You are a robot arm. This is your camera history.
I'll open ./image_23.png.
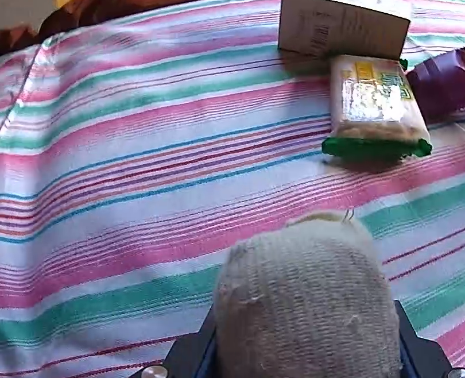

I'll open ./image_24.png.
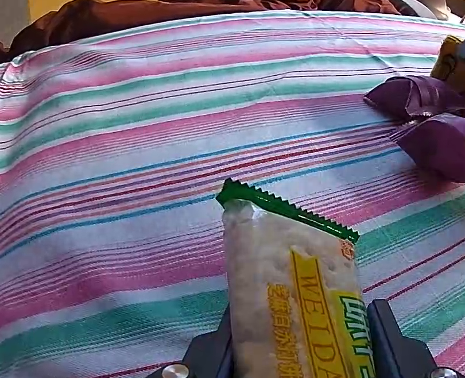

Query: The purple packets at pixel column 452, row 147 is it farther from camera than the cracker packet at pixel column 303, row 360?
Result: yes
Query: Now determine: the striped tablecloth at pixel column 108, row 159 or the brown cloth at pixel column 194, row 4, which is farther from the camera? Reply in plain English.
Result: Checking the striped tablecloth at pixel column 108, row 159 against the brown cloth at pixel column 194, row 4, the farther from the camera turns out to be the brown cloth.
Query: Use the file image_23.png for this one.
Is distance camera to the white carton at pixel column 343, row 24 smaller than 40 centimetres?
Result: yes
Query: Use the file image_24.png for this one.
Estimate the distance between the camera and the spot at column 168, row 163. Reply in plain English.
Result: The spot at column 168, row 163 sits 18.5 centimetres from the camera.
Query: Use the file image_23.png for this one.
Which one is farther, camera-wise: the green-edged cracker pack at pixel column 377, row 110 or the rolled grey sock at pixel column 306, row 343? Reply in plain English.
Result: Between the green-edged cracker pack at pixel column 377, row 110 and the rolled grey sock at pixel column 306, row 343, the greater distance from the camera belongs to the green-edged cracker pack.
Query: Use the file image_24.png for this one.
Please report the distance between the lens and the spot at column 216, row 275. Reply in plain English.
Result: The spot at column 216, row 275 is at a depth of 13.4 centimetres.
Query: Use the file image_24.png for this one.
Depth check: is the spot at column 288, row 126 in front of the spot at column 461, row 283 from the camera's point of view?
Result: no
